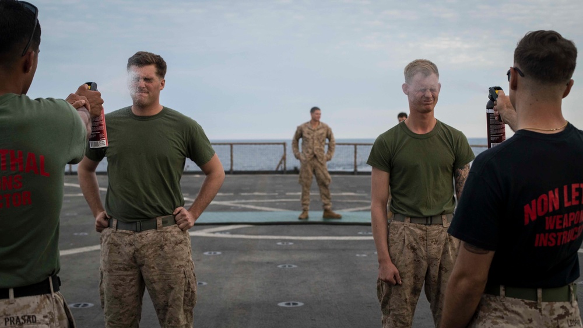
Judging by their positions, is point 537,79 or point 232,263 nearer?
point 537,79

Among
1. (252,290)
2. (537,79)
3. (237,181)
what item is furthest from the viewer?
(237,181)

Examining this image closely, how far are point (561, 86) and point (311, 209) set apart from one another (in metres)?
11.9

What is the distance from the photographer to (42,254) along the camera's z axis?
2.33m

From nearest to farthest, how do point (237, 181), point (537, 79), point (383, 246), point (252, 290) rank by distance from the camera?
1. point (537, 79)
2. point (383, 246)
3. point (252, 290)
4. point (237, 181)

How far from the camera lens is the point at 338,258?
8539 mm

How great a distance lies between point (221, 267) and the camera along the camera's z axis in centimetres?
804

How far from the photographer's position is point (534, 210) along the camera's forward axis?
2113 mm

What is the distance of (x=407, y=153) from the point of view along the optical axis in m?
3.75

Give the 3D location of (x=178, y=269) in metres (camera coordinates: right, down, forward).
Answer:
(-0.74, 0.69, 3.77)

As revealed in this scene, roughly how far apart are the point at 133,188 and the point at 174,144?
40 cm

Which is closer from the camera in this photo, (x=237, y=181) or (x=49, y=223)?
(x=49, y=223)

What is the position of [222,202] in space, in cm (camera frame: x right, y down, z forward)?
(-181, 103, 1524)

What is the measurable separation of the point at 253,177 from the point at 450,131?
69.8 ft

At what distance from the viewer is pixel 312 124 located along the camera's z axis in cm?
1240

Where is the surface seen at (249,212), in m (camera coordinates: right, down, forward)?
(-0.95, 1.11, 13.09)

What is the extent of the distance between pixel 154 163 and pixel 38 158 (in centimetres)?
160

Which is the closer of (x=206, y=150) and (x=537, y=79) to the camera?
(x=537, y=79)

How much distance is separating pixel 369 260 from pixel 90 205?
16.6 feet

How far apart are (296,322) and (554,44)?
416cm

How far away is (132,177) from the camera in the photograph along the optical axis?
381cm

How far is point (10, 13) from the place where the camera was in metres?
2.19

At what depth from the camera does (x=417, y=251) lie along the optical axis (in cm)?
367
